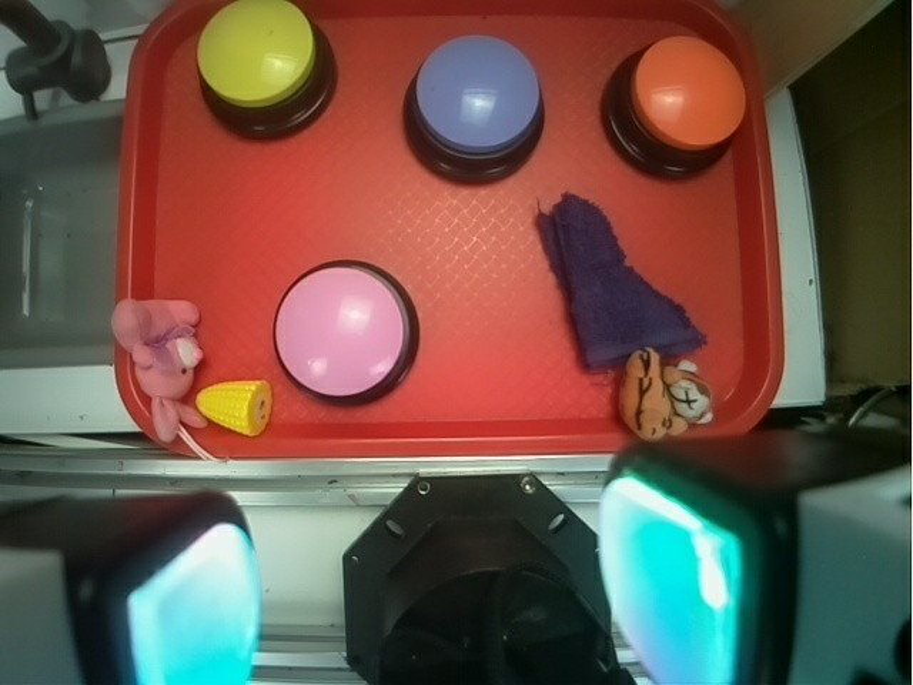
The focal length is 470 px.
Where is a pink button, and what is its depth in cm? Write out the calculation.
Position in the image: (344, 328)
Edge pixels: (274, 333), (418, 333)
Span in pixels = 418 - 274 = 144 px
Real span ≈ 8.2 cm
Distance = focal length · real span / span in pixels = 470 · 8.2 / 144 = 26.8 cm
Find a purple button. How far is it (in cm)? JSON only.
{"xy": [474, 97], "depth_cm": 26.6}
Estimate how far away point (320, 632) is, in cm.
28.9
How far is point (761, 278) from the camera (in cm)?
29.3
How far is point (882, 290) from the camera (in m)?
0.277
